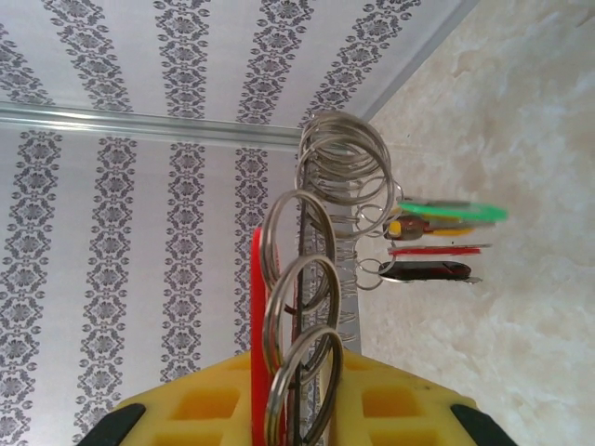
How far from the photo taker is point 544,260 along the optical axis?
0.336m

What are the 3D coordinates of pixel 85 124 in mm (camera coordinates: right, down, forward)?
(-414, -199, 708)

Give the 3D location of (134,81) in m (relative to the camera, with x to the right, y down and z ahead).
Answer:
(-0.281, -0.251, 0.624)

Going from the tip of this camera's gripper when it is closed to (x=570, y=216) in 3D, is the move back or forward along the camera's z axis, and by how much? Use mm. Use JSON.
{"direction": "forward", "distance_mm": 221}

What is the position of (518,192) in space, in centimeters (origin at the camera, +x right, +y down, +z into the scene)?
(22.2, -3.4, 36.6)

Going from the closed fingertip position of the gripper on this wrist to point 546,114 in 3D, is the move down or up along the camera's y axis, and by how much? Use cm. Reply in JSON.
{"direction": "up", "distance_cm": 14.0}

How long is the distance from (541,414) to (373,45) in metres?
0.515

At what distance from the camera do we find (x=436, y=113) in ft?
1.634

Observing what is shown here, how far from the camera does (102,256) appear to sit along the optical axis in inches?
26.80

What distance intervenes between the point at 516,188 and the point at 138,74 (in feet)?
1.924

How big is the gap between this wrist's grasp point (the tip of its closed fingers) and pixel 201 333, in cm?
65.6

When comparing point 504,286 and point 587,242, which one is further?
point 504,286

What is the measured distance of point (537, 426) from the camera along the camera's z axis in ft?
1.110

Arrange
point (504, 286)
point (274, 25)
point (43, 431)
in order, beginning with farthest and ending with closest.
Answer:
1. point (43, 431)
2. point (274, 25)
3. point (504, 286)

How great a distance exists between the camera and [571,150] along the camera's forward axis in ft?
1.032

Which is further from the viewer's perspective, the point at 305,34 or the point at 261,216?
the point at 261,216

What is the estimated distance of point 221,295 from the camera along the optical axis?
2.380 feet

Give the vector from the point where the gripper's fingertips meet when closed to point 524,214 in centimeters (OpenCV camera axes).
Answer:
(22.4, -4.8, 26.5)

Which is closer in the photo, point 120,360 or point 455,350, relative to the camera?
point 455,350

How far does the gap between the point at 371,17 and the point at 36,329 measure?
736 millimetres

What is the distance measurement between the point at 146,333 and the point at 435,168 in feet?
1.875

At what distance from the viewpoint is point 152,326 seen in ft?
2.228

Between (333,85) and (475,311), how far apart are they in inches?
17.61

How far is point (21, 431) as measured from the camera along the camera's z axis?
0.593 m

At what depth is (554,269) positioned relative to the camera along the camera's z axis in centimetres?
32.7

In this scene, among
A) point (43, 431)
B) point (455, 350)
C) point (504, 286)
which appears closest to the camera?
point (504, 286)

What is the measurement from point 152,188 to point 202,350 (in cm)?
33.4
